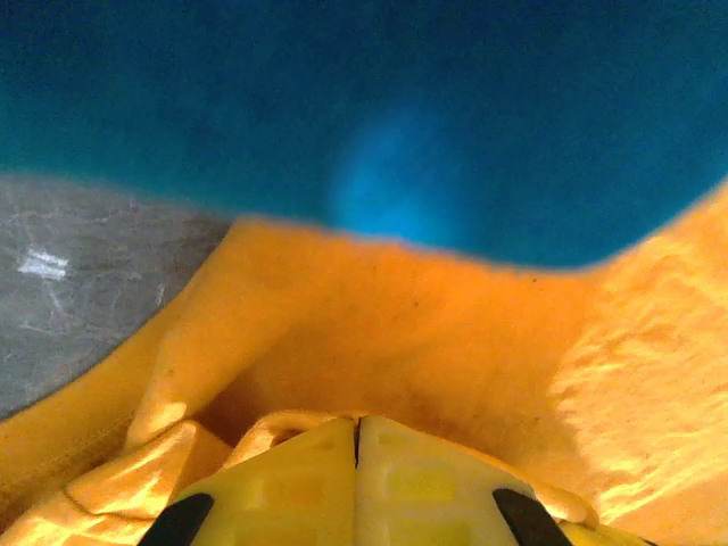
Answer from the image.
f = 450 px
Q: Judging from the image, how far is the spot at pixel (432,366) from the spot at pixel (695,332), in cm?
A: 13.4 cm
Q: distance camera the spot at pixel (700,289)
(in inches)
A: 7.4 in
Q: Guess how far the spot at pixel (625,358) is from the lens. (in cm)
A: 20.2 cm
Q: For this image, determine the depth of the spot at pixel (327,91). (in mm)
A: 102 mm
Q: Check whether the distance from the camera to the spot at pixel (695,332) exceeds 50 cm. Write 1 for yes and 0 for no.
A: 0
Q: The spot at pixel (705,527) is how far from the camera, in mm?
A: 370 mm
